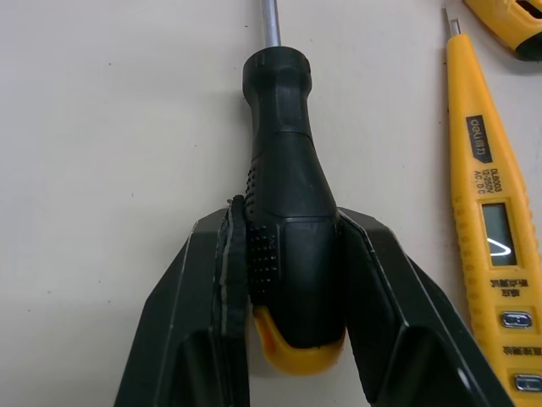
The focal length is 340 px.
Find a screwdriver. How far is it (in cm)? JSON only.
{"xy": [290, 208], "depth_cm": 8.0}
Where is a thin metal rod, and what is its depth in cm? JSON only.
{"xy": [272, 30], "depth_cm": 11.4}
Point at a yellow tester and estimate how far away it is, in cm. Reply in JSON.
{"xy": [495, 229], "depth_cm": 9.6}
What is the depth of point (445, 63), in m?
0.128
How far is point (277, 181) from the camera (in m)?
0.085
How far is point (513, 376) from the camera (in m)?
0.084
